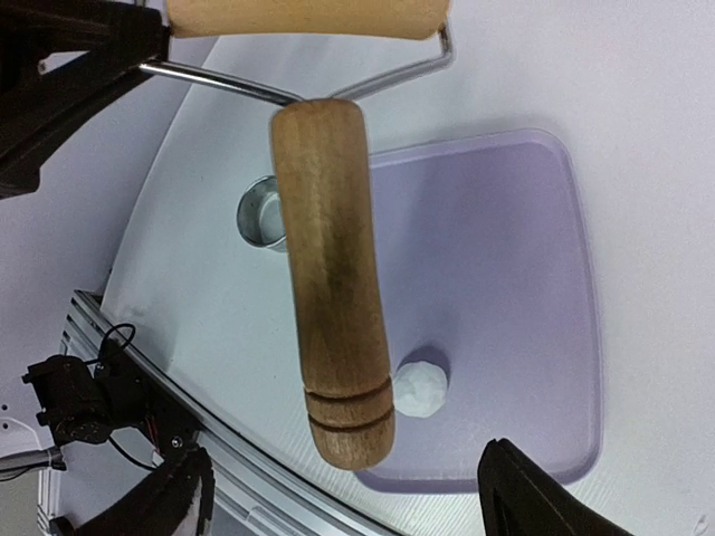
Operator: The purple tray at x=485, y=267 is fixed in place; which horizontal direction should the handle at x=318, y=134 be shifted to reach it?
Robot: right
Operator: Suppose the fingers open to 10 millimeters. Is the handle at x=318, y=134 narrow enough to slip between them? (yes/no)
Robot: no
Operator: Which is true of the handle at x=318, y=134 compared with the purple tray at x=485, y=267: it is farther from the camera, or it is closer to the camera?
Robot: closer
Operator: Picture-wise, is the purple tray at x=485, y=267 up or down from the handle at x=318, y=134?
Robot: down
